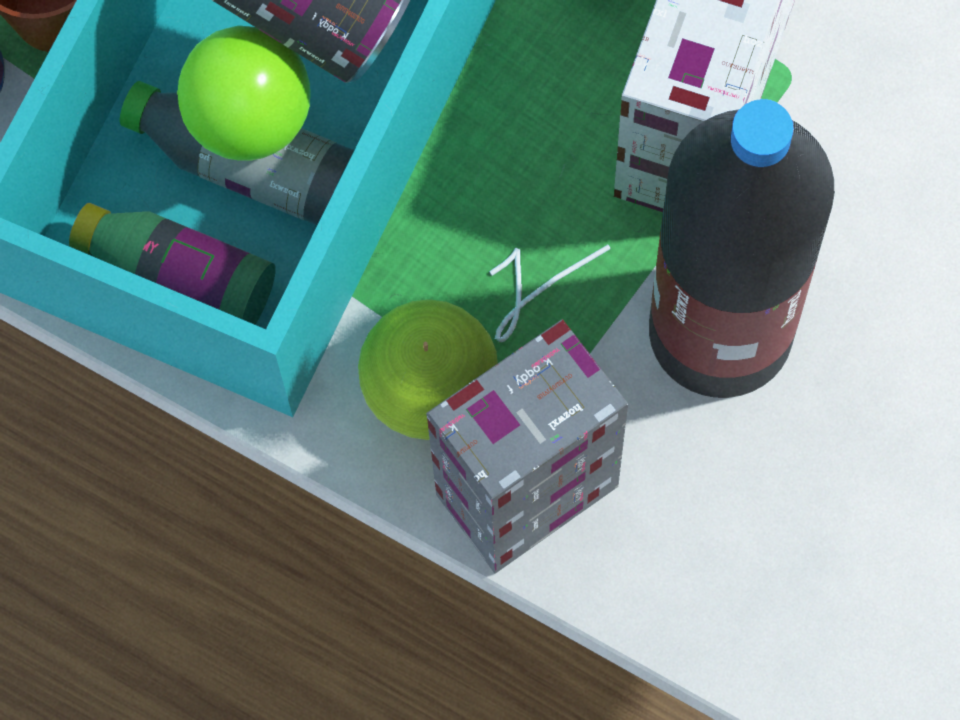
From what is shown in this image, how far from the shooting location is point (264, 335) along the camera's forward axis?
1.54 metres

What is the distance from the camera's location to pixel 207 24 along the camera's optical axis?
1726 mm

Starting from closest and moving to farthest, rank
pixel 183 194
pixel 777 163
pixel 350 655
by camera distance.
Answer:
1. pixel 777 163
2. pixel 183 194
3. pixel 350 655

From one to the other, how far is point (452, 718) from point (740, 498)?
34.19 inches

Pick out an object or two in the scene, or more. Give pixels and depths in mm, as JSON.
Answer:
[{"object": "box", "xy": [528, 445], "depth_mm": 1465}]

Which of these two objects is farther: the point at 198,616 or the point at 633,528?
the point at 198,616

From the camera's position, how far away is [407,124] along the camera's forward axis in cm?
162.5

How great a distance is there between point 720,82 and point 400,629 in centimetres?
103.1

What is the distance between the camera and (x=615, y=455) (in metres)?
1.56

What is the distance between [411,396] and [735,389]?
0.20m

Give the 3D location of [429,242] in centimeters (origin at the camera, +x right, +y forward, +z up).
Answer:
(-3.1, 168.1, 7.2)

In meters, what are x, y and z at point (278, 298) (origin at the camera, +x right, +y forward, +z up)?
(-0.123, 1.668, 0.037)

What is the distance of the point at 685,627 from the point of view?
1.60 meters

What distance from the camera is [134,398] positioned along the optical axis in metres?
2.54

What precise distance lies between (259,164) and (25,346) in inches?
38.06

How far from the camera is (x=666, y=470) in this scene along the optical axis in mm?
1633

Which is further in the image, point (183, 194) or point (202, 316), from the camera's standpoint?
point (183, 194)

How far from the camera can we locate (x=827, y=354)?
5.427 feet
